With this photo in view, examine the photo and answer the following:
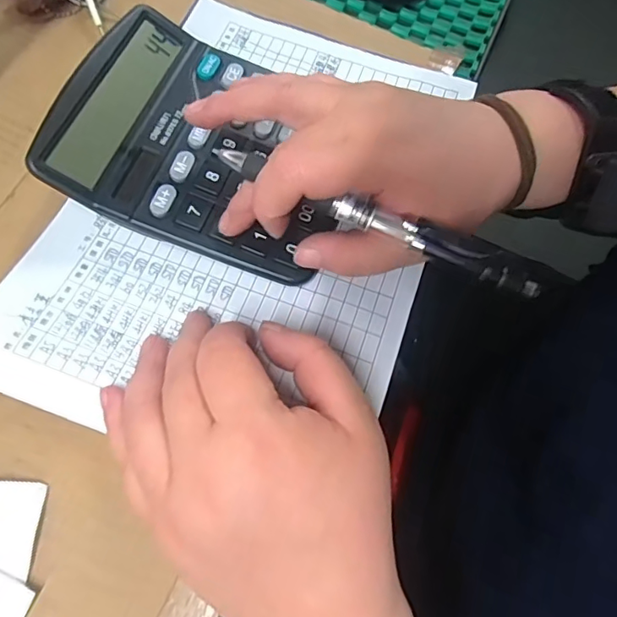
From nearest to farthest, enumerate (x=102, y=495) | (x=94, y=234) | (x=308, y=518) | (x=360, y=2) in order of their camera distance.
(x=308, y=518) → (x=102, y=495) → (x=94, y=234) → (x=360, y=2)

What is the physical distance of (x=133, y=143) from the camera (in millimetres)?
255

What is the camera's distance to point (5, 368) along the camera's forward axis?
241 millimetres

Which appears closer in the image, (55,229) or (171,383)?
(171,383)

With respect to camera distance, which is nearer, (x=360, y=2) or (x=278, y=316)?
(x=278, y=316)

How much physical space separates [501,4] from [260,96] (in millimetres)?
255

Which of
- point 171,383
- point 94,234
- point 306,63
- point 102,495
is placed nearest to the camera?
point 171,383

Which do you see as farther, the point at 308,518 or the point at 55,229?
the point at 55,229

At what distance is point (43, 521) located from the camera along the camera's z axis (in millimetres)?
236

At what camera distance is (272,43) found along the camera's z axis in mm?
314

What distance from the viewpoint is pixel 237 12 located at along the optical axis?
0.316 meters

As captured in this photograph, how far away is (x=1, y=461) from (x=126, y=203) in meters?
0.125

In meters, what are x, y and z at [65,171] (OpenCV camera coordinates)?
(-0.113, -0.066, 0.240)

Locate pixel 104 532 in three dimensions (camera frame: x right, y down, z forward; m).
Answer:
(-0.084, 0.090, 0.233)

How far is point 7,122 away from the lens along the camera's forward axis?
299 mm

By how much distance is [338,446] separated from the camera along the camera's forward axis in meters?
0.196

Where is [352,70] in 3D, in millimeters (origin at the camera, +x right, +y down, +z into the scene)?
(29, -154, 313)

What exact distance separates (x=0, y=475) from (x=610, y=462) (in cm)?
25.1

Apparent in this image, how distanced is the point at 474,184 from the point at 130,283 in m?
0.171

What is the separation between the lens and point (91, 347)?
0.813ft

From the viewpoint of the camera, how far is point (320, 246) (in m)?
0.221

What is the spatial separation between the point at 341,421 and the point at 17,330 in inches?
6.07

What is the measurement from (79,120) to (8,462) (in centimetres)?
15.7
